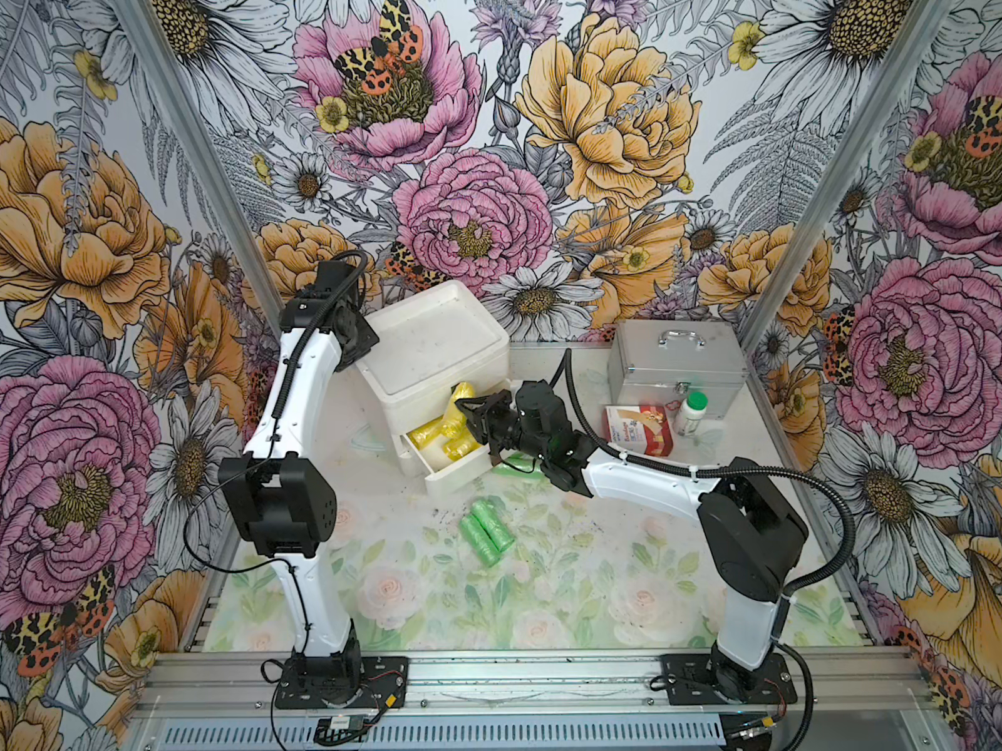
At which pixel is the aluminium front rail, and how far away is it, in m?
(600, 685), 0.767 m
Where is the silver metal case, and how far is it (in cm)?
(648, 369), 100.2 cm
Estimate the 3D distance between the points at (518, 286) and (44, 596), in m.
0.960
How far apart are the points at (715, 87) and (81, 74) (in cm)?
95.6
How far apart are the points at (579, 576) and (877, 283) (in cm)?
74.8
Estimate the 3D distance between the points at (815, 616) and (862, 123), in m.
0.870
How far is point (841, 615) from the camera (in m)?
0.826
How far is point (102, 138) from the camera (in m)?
0.675
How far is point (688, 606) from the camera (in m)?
0.842
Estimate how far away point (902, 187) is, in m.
0.797
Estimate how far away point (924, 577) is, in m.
0.758
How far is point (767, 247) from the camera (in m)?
1.064
